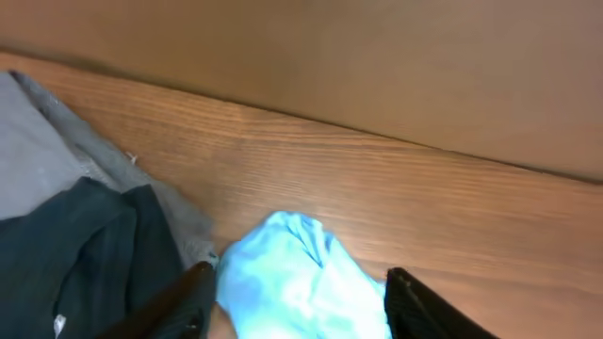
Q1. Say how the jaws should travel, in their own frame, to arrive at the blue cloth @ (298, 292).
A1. 0.5 centimeters left; 20.1 centimeters down; 17.6 centimeters forward.

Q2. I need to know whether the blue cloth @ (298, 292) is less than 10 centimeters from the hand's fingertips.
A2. Nope.

